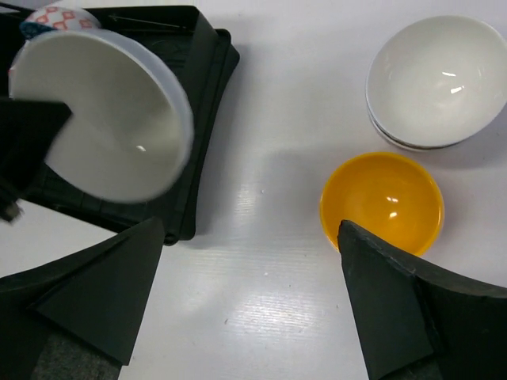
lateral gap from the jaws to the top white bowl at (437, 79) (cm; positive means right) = 17
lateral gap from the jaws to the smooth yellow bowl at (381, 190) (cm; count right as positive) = 13
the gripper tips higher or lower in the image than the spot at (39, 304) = higher
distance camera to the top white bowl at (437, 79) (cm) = 29
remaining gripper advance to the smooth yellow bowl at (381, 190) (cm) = 13
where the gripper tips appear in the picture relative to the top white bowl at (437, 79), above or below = below
